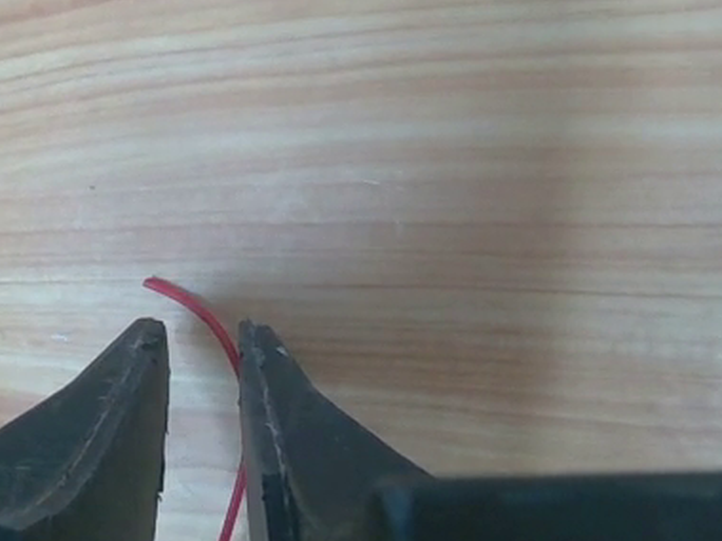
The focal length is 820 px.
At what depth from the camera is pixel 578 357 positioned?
13.7 cm

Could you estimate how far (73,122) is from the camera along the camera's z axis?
15.5 centimetres

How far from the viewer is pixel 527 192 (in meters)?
0.136

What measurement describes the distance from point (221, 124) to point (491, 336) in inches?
2.38

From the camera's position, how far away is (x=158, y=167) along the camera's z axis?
0.497 ft

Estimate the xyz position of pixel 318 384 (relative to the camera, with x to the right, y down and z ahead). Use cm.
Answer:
(-0.8, 2.1, 14.9)

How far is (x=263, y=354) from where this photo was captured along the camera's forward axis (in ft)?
0.410

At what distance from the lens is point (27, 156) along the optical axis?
0.520 feet

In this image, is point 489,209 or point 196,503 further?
point 196,503

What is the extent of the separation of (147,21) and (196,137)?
0.95 inches

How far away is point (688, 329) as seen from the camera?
5.23 inches

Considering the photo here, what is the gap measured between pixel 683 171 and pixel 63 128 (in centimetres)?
11.1

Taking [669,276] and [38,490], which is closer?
[38,490]

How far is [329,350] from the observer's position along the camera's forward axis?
0.148 meters

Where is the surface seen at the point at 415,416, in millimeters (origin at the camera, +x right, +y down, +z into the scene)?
(9, 25, 145)

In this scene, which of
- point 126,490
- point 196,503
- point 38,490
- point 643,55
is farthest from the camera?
point 196,503

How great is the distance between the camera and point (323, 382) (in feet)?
0.489

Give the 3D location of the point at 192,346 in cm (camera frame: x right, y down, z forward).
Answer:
(-3.3, 1.5, 15.5)

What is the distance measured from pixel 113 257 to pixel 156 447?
1.59 inches

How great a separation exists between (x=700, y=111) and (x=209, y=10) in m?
0.082

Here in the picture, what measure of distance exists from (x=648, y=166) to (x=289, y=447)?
0.247ft

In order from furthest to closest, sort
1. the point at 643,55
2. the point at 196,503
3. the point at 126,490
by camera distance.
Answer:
the point at 196,503 → the point at 643,55 → the point at 126,490

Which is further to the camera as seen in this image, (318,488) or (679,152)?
(679,152)
